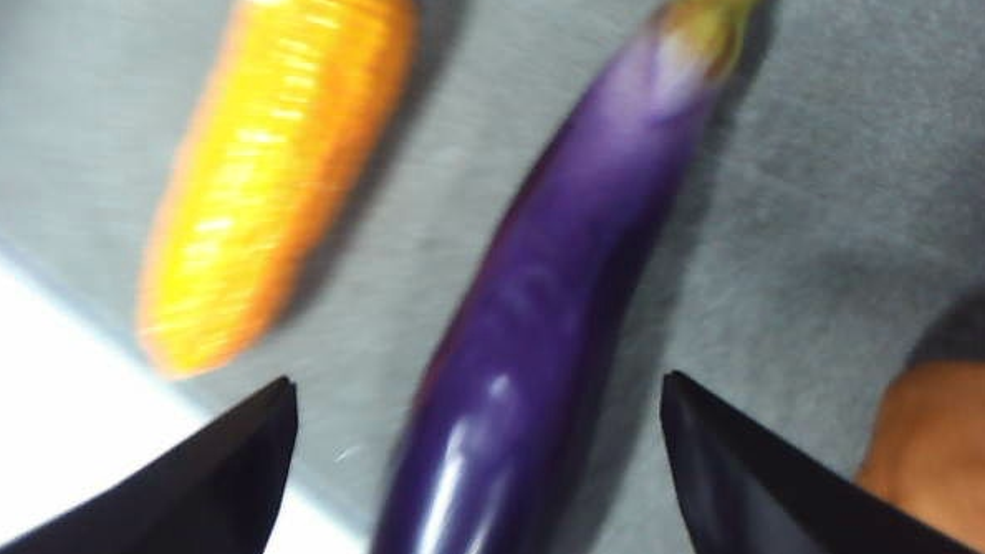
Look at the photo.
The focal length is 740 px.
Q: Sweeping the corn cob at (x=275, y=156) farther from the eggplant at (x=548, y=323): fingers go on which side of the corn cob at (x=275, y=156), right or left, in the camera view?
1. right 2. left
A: 1. right
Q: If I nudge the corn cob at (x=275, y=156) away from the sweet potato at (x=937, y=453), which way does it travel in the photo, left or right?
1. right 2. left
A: 2. left
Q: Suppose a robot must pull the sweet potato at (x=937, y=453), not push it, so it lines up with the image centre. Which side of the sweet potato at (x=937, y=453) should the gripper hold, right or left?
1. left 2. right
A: 1. left
